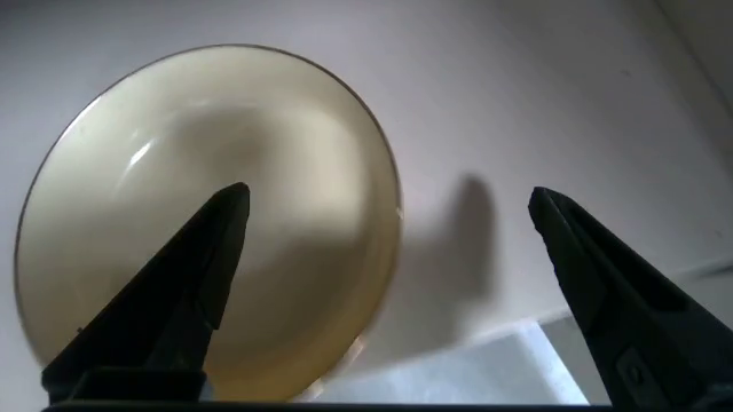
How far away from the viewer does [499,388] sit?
0.538m

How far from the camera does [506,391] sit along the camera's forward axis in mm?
536

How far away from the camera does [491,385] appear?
540mm

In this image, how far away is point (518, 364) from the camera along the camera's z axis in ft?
1.786

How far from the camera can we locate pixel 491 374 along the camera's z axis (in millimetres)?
544
